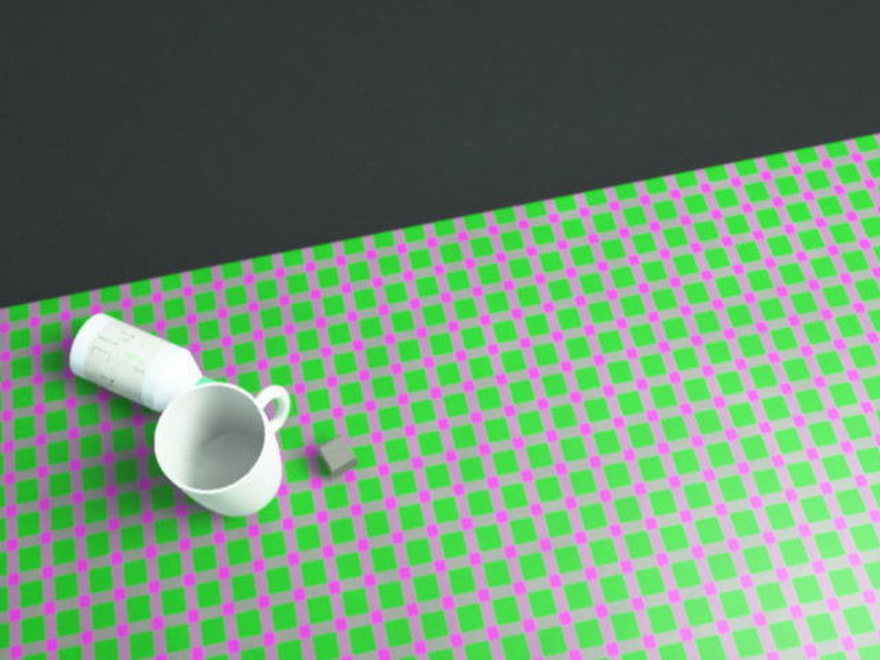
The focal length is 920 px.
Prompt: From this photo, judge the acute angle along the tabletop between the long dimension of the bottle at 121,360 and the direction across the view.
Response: ~23 degrees

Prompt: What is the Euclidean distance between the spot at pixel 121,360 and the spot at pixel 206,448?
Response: ~10.9 cm

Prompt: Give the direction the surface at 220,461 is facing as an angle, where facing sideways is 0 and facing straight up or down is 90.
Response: ~90 degrees

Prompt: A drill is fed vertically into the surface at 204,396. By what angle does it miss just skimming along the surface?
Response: ~0 degrees

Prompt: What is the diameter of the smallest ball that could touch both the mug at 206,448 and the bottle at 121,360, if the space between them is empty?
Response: ~1.5 cm

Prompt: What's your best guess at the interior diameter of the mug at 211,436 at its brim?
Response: ~8.5 cm

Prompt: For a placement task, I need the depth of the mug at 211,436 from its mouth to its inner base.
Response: ~11.0 cm

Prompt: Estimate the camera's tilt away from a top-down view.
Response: ~23 degrees

